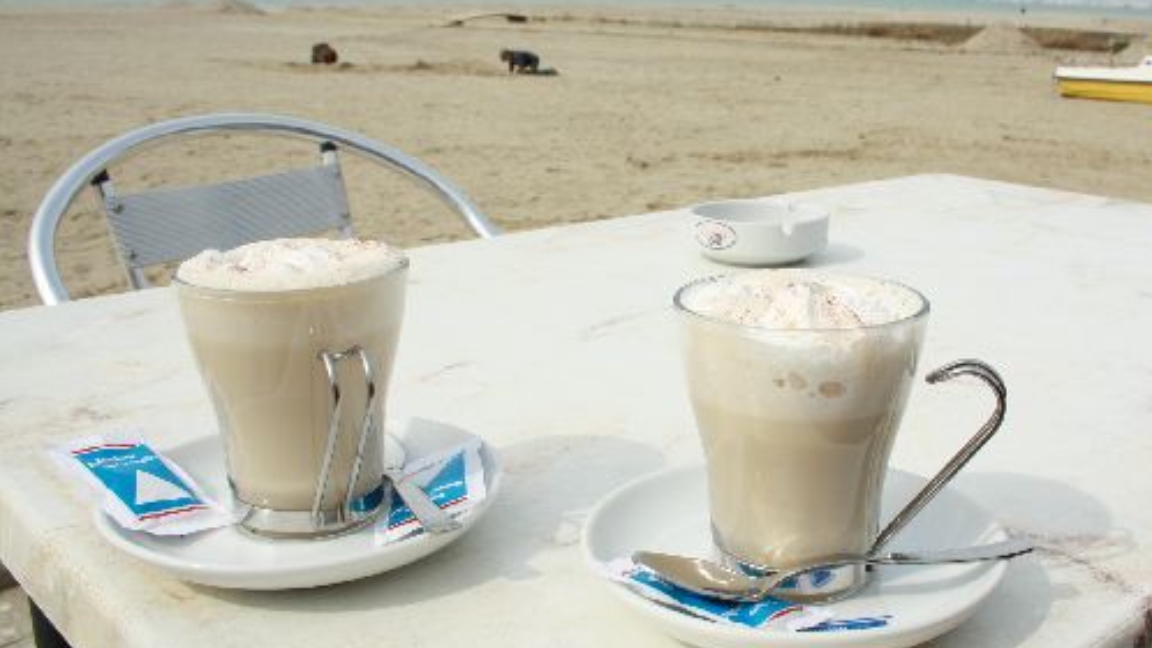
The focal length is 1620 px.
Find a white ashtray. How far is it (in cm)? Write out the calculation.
Pixel: (759, 232)
Endpoints: (695, 230), (826, 232)
Size in the image = √((826 − 695)² + (232 − 230)²) = 131 px
Real size ≈ 8.8 cm
Depth = focal length × real size / size in the image = 1620 × 8.8 / 131 = 108.8 cm
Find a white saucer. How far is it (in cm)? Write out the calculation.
Pixel: (882, 595)
Endpoints: (581, 545), (993, 586)
Size in the image = √((993 − 581)² + (586 − 545)²) = 414 px
Real size ≈ 14.6 cm
Depth = focal length × real size / size in the image = 1620 × 14.6 / 414 = 57.1 cm
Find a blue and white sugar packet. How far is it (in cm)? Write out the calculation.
Pixel: (734, 609)
Endpoints: (607, 575), (887, 626)
Size in the image = √((887 − 607)² + (626 − 575)²) = 285 px
Real size ≈ 9.3 cm
Depth = focal length × real size / size in the image = 1620 × 9.3 / 285 = 52.9 cm
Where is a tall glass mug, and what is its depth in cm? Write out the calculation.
Pixel: (803, 413)
Endpoints: (801, 271), (810, 598)
Size in the image = √((810 − 801)² + (598 − 271)²) = 327 px
Real size ≈ 11.2 cm
Depth = focal length × real size / size in the image = 1620 × 11.2 / 327 = 55.5 cm
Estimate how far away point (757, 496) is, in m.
0.562
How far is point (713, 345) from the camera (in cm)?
55.4
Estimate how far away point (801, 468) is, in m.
0.554
